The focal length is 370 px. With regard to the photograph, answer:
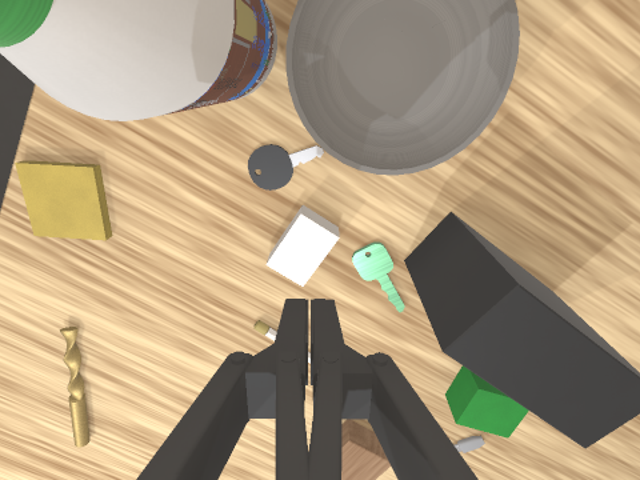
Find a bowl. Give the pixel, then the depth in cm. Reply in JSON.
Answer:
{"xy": [399, 76], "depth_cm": 20.2}

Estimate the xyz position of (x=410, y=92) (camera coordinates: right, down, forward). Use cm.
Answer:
(4.9, -8.0, 20.5)

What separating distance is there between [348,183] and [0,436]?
1.246 ft

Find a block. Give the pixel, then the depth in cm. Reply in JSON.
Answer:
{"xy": [303, 246], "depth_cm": 22.7}

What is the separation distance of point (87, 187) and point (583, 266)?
1.043ft

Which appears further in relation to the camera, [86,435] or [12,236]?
[86,435]

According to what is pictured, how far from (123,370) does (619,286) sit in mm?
363

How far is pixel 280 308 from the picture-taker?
266 millimetres

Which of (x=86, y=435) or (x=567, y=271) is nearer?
(x=567, y=271)

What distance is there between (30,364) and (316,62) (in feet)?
1.03

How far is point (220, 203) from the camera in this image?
236mm

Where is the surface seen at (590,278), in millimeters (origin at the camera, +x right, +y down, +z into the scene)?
(177, 25, 252)

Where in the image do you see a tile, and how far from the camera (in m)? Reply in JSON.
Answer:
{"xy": [66, 199], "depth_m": 0.228}

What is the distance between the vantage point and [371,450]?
292mm

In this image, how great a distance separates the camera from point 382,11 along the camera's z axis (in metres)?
0.19

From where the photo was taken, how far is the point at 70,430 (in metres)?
0.32

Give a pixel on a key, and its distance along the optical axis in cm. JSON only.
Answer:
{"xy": [278, 164], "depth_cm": 22.3}

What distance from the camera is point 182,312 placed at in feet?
0.88

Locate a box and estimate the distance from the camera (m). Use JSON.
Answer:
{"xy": [523, 336], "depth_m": 0.160}

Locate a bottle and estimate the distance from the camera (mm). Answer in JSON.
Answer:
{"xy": [110, 47], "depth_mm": 77}

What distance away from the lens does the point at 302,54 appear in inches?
7.35

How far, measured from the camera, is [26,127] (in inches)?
8.64
